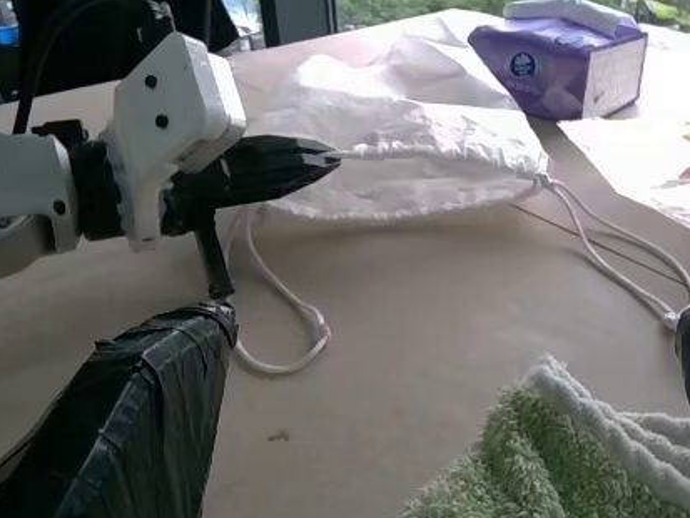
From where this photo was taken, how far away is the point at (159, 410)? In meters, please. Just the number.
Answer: 0.073
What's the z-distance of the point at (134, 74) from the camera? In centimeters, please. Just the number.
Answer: 28.3
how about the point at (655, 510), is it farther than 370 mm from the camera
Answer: no
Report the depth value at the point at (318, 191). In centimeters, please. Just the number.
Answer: 37.8
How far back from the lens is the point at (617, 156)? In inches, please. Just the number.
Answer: 15.3
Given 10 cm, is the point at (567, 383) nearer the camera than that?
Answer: no
